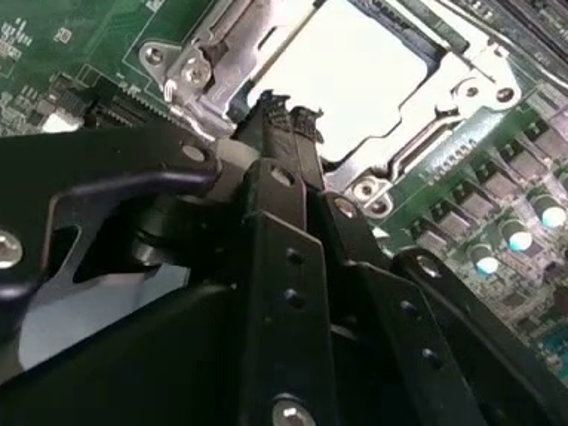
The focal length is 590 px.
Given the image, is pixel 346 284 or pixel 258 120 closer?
pixel 346 284

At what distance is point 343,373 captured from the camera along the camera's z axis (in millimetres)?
86

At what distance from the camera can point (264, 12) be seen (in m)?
0.160

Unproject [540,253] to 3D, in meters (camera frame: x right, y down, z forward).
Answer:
(0.095, 0.014, 0.228)

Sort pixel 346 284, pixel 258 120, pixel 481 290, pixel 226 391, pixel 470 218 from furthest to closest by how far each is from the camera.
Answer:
pixel 481 290, pixel 470 218, pixel 258 120, pixel 346 284, pixel 226 391

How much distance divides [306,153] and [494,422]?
0.069 meters

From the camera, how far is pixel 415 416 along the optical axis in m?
0.075

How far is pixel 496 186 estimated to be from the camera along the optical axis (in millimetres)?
200

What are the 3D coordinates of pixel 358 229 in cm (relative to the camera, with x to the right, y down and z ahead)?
(1.5, 0.3, 12.1)

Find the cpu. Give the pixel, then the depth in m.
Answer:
(350,67), 0.170 m

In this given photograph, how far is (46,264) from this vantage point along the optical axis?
0.071 m

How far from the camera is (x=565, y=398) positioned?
0.327 feet

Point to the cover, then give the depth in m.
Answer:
(209,52), 0.169 m

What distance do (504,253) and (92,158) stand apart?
7.00 inches

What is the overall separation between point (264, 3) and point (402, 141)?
0.207 ft

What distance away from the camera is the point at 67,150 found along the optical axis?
0.295ft

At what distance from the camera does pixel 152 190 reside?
0.099 m

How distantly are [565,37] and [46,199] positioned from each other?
159mm

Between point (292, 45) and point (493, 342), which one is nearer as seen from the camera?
point (493, 342)
